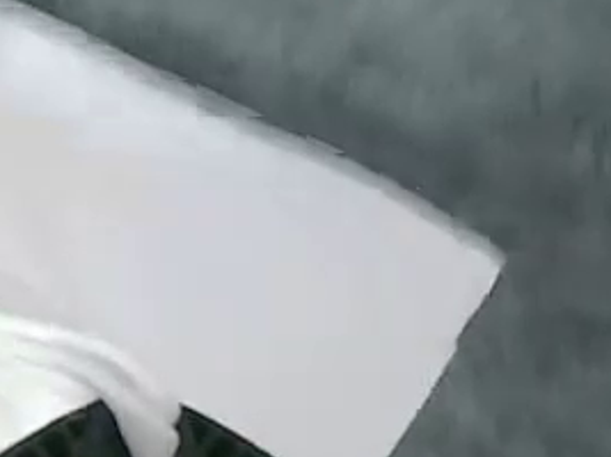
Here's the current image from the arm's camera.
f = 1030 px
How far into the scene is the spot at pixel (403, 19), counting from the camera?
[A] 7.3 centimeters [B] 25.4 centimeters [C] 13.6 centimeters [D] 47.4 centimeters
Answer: [B]
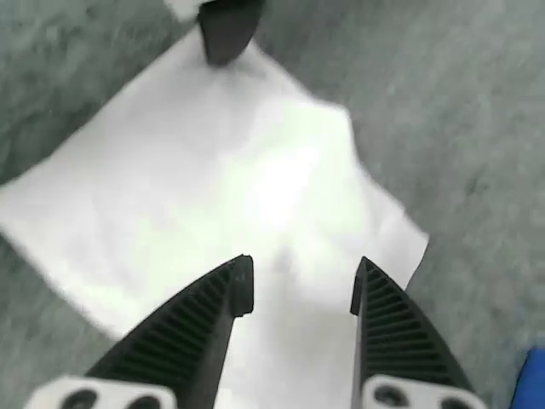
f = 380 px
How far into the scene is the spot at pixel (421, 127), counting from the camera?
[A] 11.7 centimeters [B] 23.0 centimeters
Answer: [B]
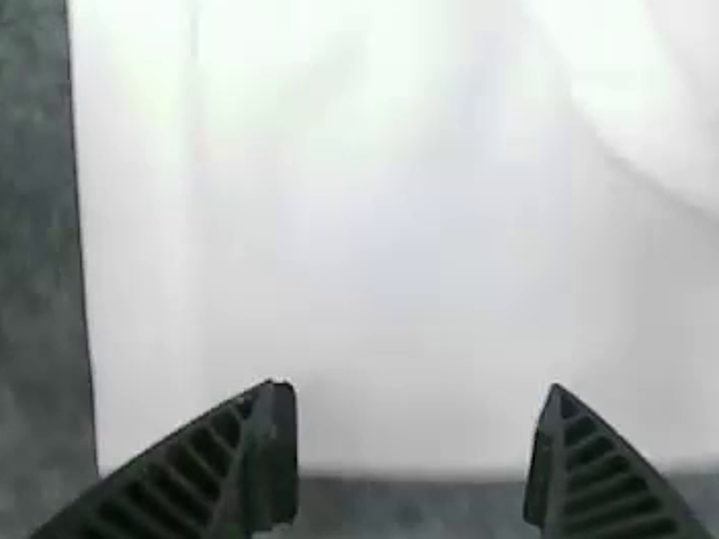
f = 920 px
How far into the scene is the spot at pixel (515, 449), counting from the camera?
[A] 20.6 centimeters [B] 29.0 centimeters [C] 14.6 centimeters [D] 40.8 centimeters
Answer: [C]
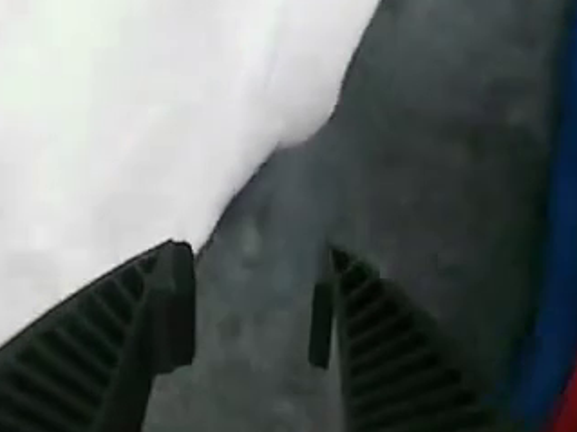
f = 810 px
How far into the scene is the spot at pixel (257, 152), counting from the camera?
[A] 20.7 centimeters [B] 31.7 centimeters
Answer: [A]
